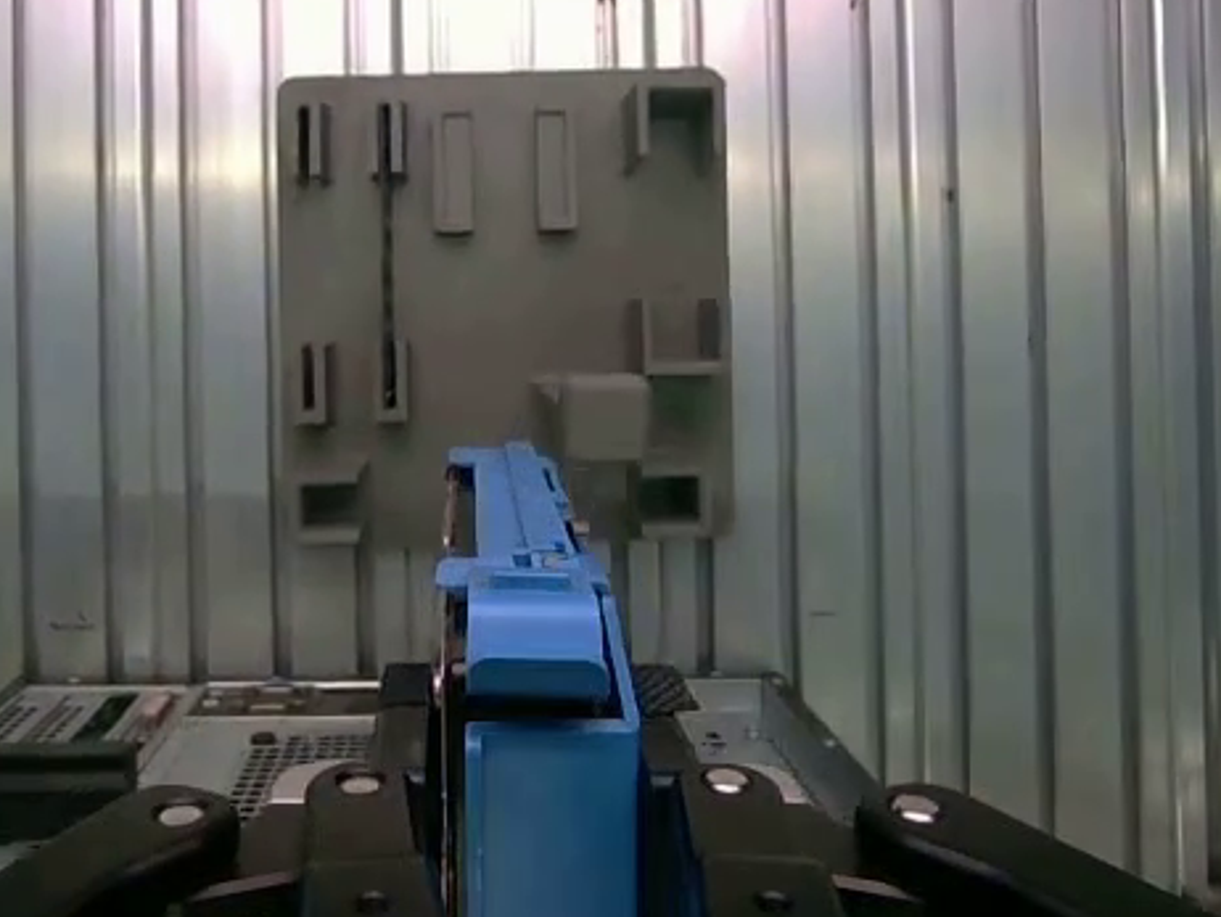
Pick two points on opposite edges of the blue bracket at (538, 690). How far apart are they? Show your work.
True span ≈ 2.2 cm
Opposite edges: (467, 696), (630, 683)
Span in the image = √((630 − 467)² + (696 − 683)²) = 164 px
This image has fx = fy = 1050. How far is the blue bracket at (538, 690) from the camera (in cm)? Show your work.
Depth = focal length × true span ÷ span in the image = 1050 × 2.2 ÷ 164 = 14.1 cm
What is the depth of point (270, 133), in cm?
49.8
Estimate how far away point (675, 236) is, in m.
0.486
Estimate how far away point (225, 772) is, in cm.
38.7
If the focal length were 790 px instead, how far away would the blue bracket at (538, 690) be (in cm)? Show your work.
Depth = focal length × true span ÷ span in the image = 790 × 2.2 ÷ 164 = 10.6 cm
